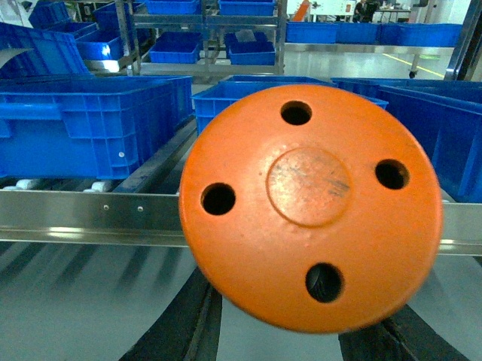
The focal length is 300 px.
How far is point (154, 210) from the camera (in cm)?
50.3
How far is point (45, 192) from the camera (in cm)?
49.2
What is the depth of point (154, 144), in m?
0.721
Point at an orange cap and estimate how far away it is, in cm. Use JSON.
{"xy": [309, 207], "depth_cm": 7.4}
